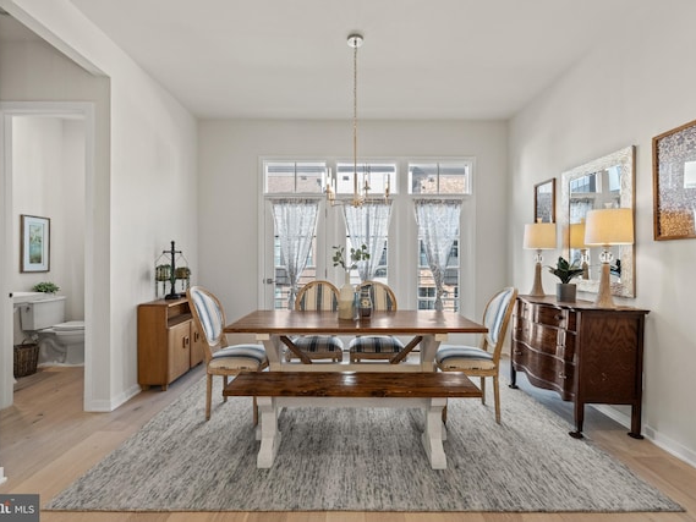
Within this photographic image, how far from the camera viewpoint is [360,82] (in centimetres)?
421

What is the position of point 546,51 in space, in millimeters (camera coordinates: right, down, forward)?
(1697, -1792, 3593)

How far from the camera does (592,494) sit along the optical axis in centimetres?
217

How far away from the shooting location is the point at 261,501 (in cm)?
209

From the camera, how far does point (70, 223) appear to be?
527 centimetres

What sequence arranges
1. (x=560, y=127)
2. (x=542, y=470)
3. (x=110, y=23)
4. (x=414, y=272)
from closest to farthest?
1. (x=542, y=470)
2. (x=110, y=23)
3. (x=560, y=127)
4. (x=414, y=272)

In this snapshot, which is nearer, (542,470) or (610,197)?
(542,470)

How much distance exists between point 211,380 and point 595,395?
2.73m

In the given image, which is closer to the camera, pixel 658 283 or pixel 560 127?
pixel 658 283

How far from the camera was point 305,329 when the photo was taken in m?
2.81

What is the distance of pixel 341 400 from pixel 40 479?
170 cm

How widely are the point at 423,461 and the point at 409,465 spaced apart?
0.10 metres

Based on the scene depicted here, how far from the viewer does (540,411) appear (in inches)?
132

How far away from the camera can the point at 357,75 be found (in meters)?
4.05

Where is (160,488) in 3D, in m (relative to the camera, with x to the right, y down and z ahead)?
(-0.99, 1.20, 2.21)

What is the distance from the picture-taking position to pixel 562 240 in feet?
13.1

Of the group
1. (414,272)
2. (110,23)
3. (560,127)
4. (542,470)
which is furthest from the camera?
(414,272)

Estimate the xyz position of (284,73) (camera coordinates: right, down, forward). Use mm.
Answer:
(-615, -1808, 4040)

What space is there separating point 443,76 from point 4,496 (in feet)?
14.6

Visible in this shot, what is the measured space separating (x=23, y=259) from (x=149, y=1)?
11.1 ft

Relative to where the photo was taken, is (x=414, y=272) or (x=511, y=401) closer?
(x=511, y=401)

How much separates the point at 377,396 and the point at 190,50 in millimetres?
3232

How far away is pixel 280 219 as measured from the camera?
5336 mm
